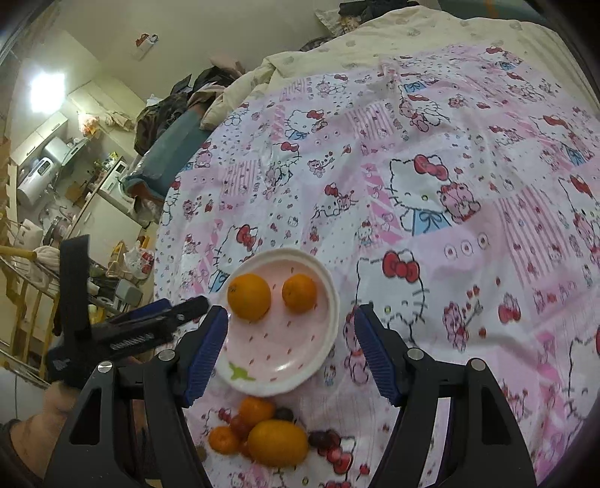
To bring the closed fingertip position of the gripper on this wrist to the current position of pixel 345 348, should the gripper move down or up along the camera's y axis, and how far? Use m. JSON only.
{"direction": "down", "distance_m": 0.068}

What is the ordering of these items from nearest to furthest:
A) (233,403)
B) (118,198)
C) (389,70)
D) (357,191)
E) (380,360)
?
(380,360), (233,403), (357,191), (389,70), (118,198)

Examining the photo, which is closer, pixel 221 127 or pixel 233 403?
pixel 233 403

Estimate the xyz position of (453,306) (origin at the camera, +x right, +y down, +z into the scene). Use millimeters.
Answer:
(165, 57, 186)

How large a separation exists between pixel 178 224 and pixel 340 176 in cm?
38.1

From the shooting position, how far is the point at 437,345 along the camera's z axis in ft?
0.590

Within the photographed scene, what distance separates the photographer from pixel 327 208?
33.7cm

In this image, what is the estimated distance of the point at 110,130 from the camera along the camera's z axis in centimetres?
195.0

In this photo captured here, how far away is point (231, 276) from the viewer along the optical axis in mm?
348

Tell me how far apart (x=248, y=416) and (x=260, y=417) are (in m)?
0.014

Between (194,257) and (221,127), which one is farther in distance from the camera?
(221,127)

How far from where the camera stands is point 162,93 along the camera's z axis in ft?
3.783

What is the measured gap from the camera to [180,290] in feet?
1.269

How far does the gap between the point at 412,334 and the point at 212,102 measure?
3.251 ft

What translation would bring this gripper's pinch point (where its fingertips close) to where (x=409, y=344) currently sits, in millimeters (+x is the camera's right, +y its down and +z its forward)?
(116, 57, 64)

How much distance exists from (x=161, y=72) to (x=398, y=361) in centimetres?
181.4

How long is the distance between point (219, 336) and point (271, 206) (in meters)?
0.316

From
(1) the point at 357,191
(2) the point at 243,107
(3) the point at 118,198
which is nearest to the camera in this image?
(1) the point at 357,191

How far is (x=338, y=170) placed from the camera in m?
0.356

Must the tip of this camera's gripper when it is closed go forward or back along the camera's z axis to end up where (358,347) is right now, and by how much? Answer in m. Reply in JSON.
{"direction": "forward", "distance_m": 0.083}

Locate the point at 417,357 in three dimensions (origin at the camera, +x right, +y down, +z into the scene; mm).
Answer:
(47, 40, 70)

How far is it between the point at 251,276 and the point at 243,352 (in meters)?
0.108

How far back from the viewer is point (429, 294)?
19.6 cm

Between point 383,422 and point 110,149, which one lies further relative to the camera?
point 110,149

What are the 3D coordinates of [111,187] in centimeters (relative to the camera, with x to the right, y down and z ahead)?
(-207.0, -71.8, 200.6)

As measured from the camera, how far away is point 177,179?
0.518m

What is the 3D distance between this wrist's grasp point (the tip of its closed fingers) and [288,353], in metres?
0.164
